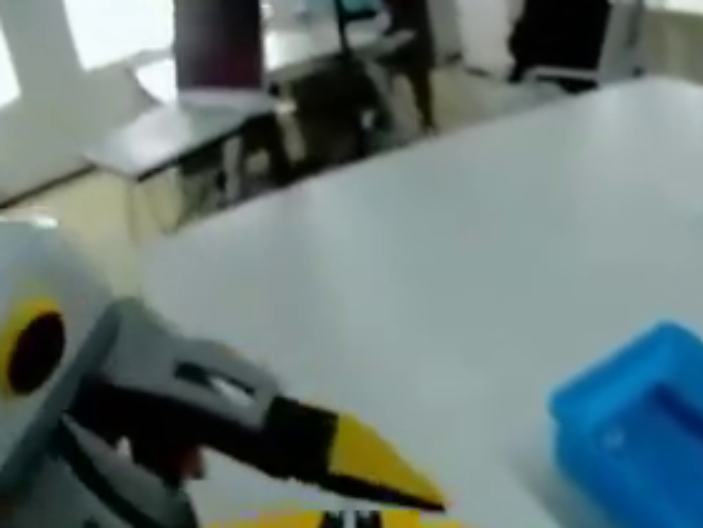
How far away does the surface at (405,315) sit from the point where this was shot?
(A) 0.96 metres
(B) 3.66 metres
(C) 0.49 metres
(D) 1.87 metres
C
Between the container at (694,463) and the surface at (468,61), which is nearer the lens?
(A) the container at (694,463)
(B) the surface at (468,61)
A
How much depth separates the surface at (671,471) from the surface at (11,89)?
(A) 2.08 metres
(B) 3.00 metres
B
